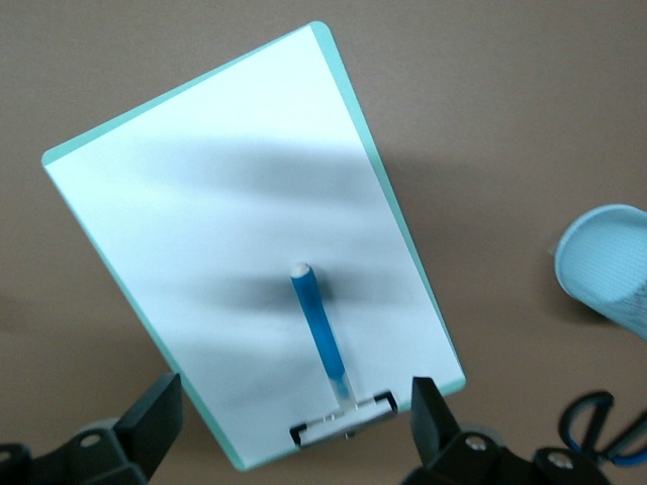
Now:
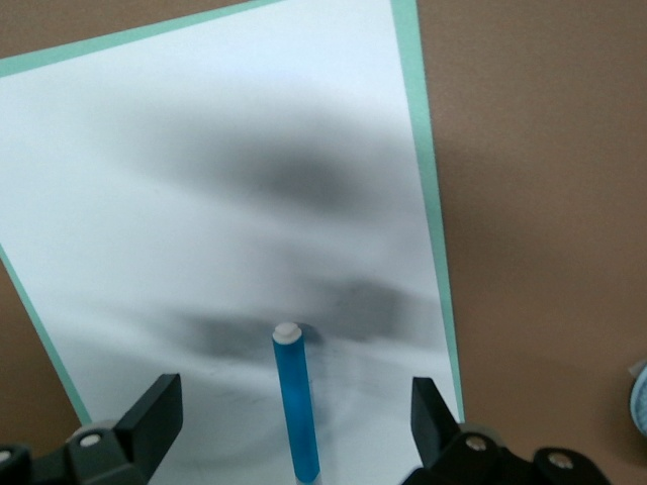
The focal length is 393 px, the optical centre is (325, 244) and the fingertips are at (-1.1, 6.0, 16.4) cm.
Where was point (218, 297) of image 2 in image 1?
[252, 264]
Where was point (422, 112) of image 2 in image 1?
[364, 128]
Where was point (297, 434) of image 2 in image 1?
[321, 340]
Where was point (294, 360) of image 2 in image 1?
[309, 287]
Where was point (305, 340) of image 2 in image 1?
[315, 274]
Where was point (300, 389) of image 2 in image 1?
[316, 307]
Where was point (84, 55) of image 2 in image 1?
[125, 123]
